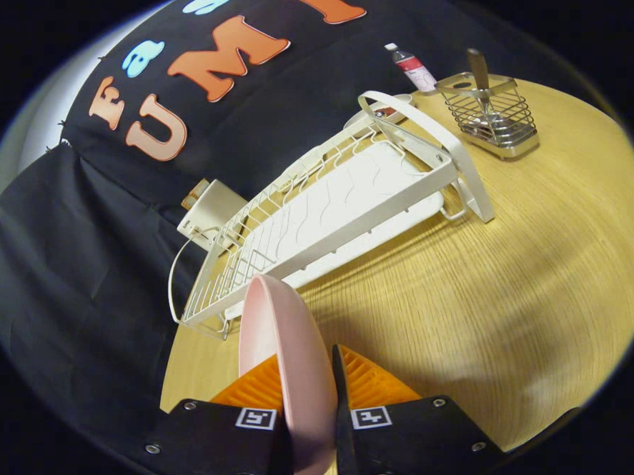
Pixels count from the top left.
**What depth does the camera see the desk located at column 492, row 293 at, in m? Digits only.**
0.140

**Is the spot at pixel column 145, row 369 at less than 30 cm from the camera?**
No.

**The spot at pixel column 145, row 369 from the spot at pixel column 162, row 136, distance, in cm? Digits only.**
107.1

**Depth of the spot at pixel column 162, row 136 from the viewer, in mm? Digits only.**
662

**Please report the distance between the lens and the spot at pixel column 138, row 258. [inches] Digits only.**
29.7

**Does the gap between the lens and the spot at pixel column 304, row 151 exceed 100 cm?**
No.

